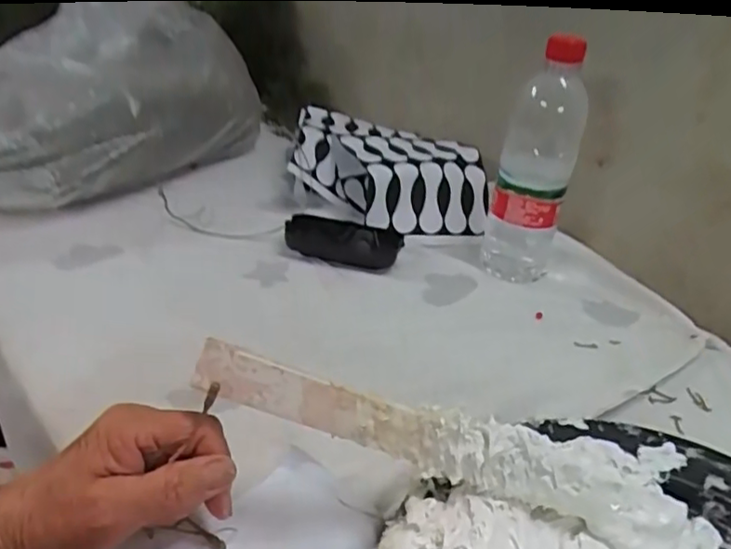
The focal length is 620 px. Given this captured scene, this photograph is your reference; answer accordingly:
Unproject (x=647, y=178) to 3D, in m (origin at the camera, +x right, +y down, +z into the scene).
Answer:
(0.280, -0.095, 0.617)

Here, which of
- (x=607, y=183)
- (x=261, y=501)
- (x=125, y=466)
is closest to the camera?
(x=125, y=466)

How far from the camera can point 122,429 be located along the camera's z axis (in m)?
0.297

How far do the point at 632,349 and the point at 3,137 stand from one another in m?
0.563

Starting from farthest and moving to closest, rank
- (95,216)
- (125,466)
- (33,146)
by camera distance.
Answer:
(95,216), (33,146), (125,466)

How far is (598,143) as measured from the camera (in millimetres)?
622

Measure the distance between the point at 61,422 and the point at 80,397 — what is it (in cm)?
2.1

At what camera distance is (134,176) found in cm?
61.4

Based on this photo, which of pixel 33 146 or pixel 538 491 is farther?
pixel 33 146

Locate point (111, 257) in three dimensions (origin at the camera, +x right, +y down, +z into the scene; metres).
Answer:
(-0.225, -0.015, 0.550)

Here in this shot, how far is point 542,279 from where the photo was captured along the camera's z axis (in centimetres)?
60.9

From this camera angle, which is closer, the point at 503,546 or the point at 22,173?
the point at 503,546

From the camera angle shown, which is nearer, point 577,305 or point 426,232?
point 577,305

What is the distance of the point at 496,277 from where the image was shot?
609mm

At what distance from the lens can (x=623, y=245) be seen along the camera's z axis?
0.660m

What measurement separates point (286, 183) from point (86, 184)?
0.212m

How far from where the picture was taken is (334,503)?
13.83 inches

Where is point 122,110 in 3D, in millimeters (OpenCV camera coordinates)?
(-223, -150, 570)

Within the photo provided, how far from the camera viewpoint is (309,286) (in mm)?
553

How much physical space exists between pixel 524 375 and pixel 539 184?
0.183 meters

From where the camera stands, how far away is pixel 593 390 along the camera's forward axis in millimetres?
476

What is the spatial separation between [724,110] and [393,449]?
43.3cm

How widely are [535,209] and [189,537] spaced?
39.7 centimetres
